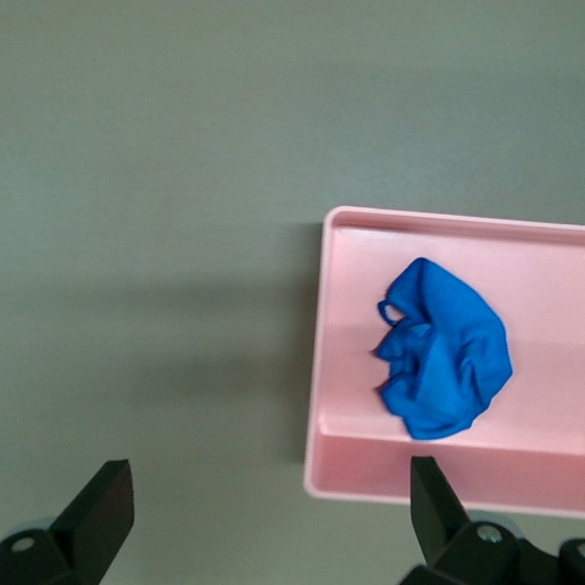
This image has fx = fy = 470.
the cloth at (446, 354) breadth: 15cm
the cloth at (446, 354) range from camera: 43cm
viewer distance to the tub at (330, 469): 44cm
